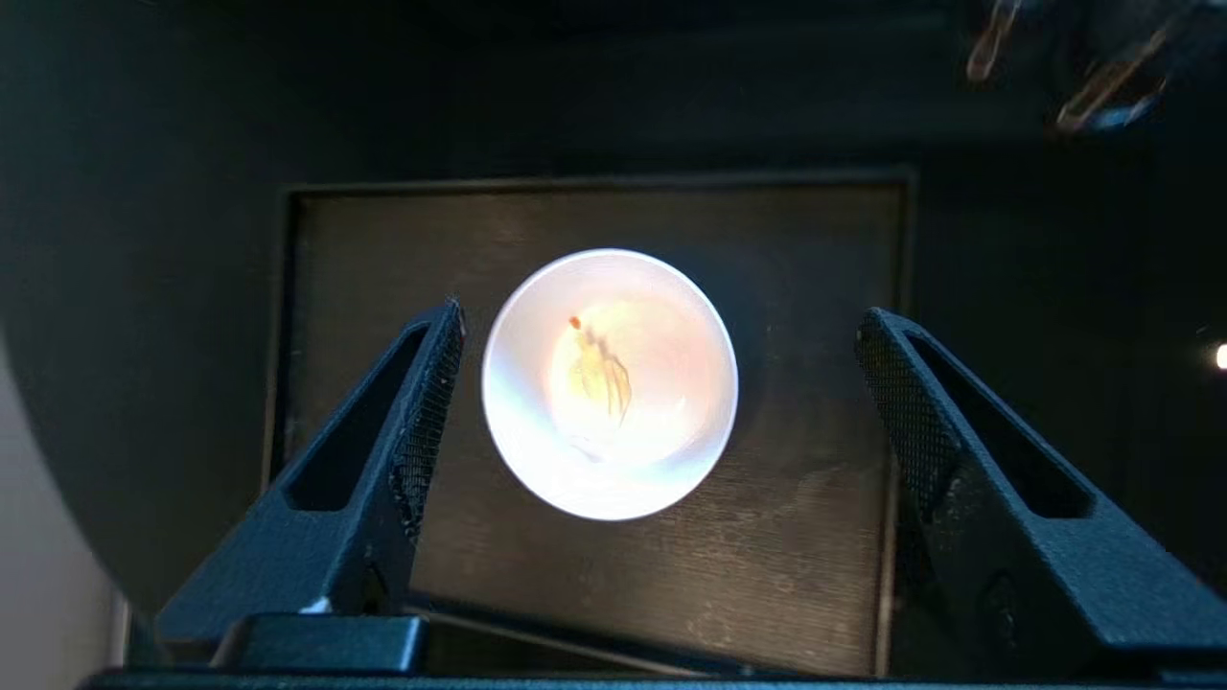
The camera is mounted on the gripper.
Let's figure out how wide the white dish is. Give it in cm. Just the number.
12
